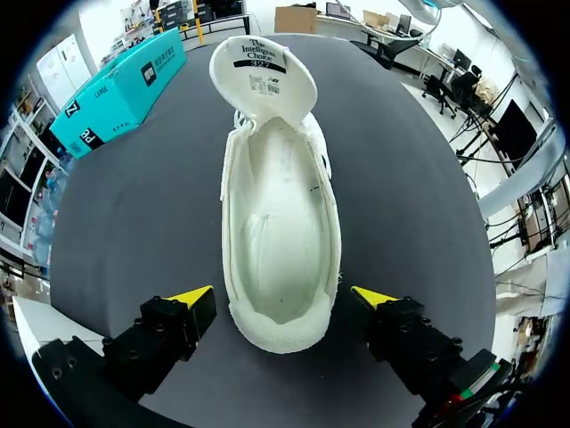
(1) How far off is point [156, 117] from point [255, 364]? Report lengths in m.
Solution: Approximately 0.452m.
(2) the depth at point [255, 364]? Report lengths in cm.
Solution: Approximately 15.0cm.
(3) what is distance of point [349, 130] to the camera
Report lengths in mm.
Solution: Approximately 262mm.
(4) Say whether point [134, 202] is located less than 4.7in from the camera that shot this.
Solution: No.
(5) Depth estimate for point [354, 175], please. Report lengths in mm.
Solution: Approximately 230mm.
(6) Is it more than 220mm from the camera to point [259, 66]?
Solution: No.
